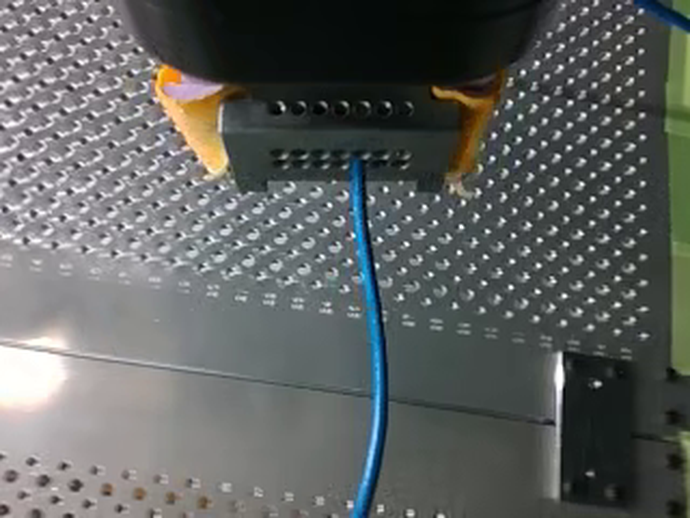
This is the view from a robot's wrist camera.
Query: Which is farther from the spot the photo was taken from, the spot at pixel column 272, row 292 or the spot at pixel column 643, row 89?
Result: The spot at pixel column 643, row 89 sits farther back.
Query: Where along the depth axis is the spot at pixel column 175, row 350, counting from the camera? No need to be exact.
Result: It's 44 centimeters away.
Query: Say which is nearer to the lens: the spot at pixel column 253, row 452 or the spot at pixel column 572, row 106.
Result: Closer: the spot at pixel column 253, row 452
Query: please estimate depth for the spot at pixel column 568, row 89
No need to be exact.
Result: Estimated at 53 centimeters.
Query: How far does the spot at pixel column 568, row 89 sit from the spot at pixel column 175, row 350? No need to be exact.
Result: Around 37 centimeters.
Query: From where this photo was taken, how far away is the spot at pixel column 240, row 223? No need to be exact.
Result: It's roughly 47 centimeters from the lens.
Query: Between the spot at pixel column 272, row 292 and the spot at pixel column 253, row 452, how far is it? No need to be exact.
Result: It comes to 11 centimeters.
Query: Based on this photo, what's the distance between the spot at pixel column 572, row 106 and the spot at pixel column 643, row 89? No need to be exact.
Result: That's roughly 7 centimeters.
